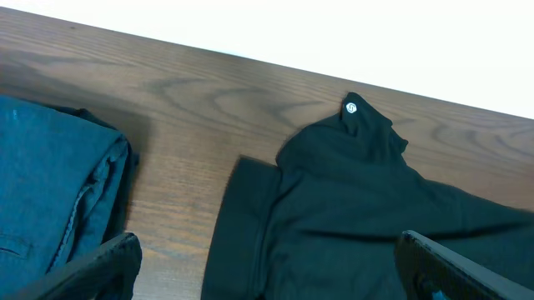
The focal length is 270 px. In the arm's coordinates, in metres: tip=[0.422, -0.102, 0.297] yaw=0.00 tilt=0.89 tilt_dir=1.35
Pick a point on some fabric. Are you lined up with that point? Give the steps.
Fabric: pixel (318, 212)
Spot straight below the gripper: (210, 260)
Error right in the image ≈ 0.160 m
Error up in the image ≈ 0.072 m
Image right, in the arm's axes = (cos(yaw), sin(yaw)) = (cos(0.00), sin(0.00)) = (1.000, 0.000)
Image up, in the arm's axes = (-sin(yaw), cos(yaw)) = (0.000, 1.000)
Move = error right · image right + error up · image up = 0.160 · (1.000, 0.000) + 0.072 · (0.000, 1.000) = (0.160, 0.072) m
Goal = tip + move = (0.422, -0.102) + (0.160, 0.072) = (0.582, -0.030) m
Length of the move = √(0.160² + 0.072²) = 0.175 m
Lined up (within 0.02 m)? 0.175 ≥ 0.02, so no
